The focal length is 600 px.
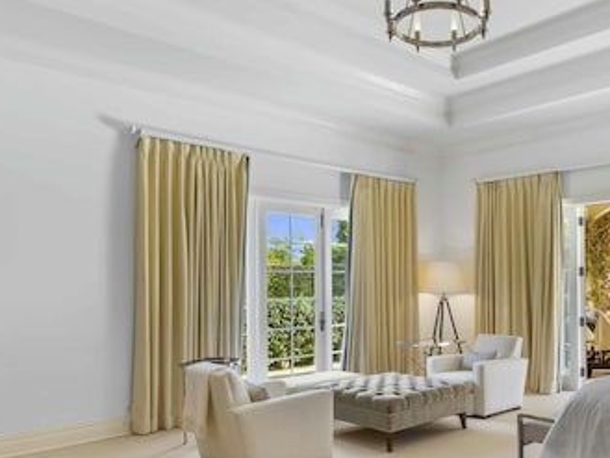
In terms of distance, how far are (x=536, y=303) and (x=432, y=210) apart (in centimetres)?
185

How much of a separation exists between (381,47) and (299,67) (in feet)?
2.27

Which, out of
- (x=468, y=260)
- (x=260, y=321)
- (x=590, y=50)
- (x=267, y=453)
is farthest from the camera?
(x=468, y=260)

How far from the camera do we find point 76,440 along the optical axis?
477 centimetres

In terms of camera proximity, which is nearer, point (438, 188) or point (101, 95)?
point (101, 95)

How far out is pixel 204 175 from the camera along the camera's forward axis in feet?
18.0

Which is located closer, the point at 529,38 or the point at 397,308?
the point at 529,38

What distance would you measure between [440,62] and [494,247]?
2.27m

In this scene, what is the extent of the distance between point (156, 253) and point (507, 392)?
3268mm

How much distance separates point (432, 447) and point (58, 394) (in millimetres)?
2819

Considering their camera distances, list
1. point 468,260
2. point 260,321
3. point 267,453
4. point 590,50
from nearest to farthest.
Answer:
point 267,453 → point 590,50 → point 260,321 → point 468,260

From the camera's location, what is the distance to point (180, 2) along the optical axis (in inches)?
168

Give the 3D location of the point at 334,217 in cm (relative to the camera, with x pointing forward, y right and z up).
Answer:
(645, 35, 11)

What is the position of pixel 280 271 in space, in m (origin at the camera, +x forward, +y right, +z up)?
(6.03, -0.21, -0.43)

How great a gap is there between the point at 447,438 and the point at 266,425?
1.63m

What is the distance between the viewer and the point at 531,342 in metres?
6.03

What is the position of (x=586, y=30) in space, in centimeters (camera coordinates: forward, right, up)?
(433, 212, 150)

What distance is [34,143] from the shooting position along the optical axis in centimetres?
487

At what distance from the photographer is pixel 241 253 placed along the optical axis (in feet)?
18.4

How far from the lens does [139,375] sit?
16.4 ft

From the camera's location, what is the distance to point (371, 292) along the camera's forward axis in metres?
6.43

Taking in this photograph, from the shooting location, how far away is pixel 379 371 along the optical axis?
251 inches

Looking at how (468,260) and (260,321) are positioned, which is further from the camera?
(468,260)
